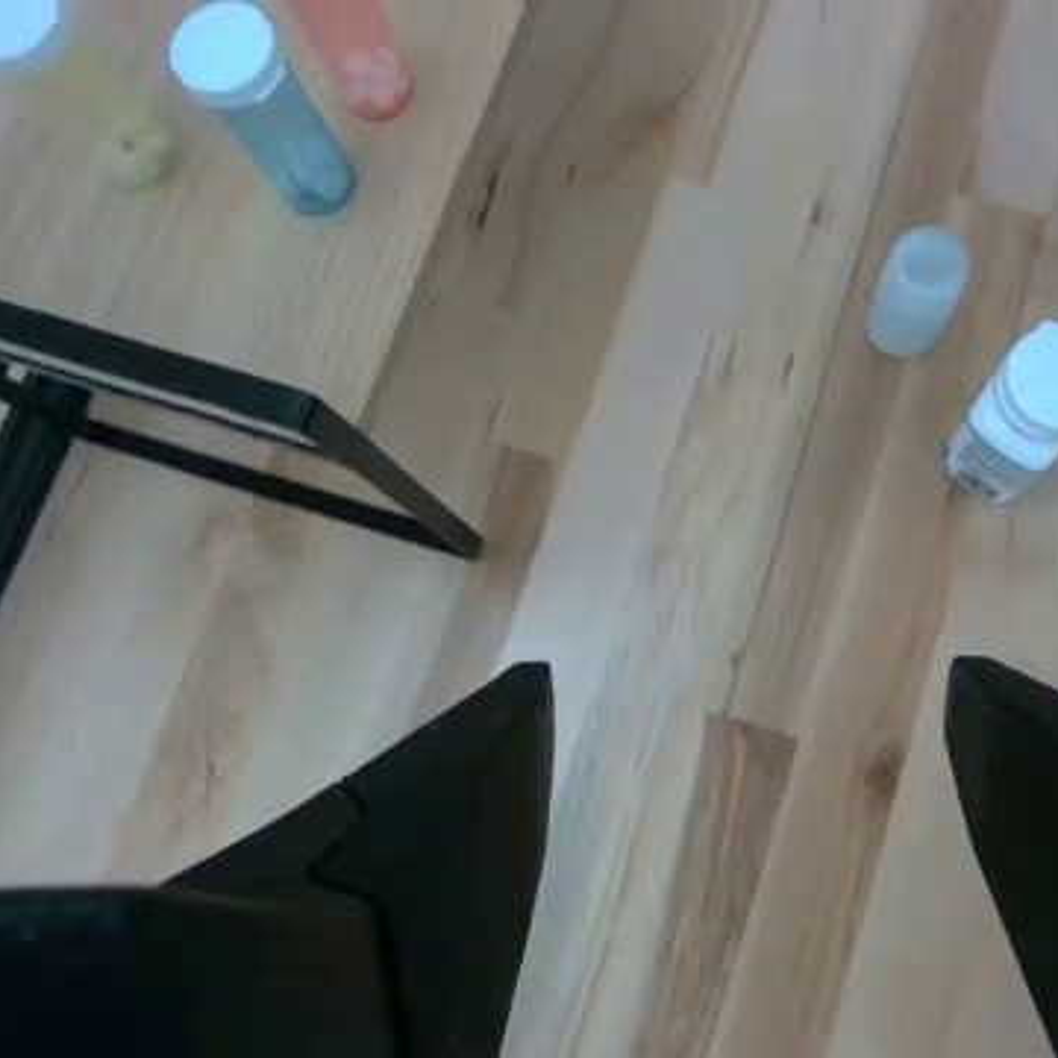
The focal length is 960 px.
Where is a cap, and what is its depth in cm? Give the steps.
Pixel: (224, 45)
Edges: (171, 55), (280, 55)
Span in the image = 280 − 171 = 109 px
Real span ≈ 2.7 cm
Depth = focal length × real span ÷ span in the image = 960 × 2.7 ÷ 109 = 23.8 cm
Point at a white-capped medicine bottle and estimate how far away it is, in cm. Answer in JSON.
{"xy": [1047, 398], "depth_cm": 33.6}
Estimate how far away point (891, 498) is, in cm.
41.7
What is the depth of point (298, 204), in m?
0.291
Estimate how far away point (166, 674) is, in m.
0.418
